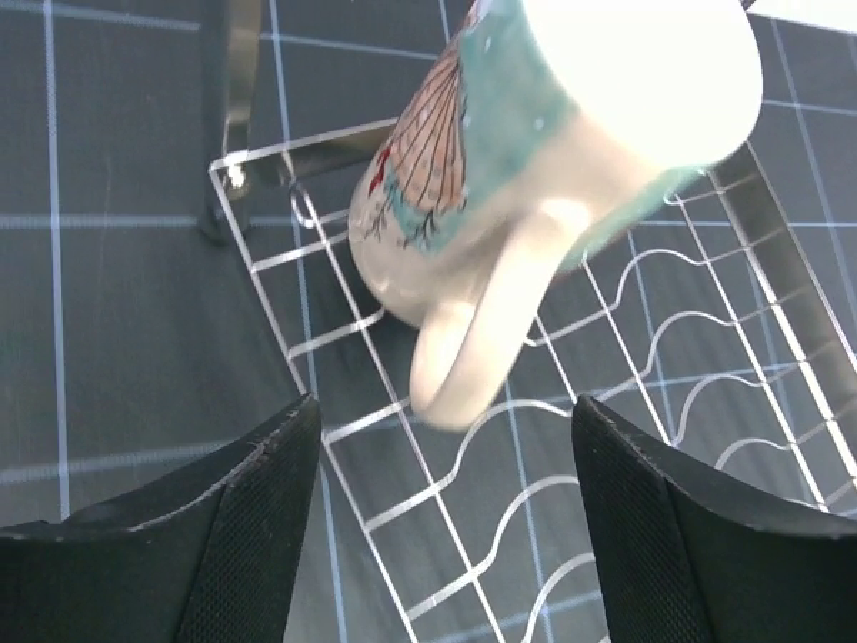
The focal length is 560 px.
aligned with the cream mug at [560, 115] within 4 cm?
No
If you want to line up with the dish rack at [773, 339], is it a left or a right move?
Right
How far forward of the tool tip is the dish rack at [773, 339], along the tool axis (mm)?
176 mm
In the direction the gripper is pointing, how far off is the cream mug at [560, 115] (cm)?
4.0 cm
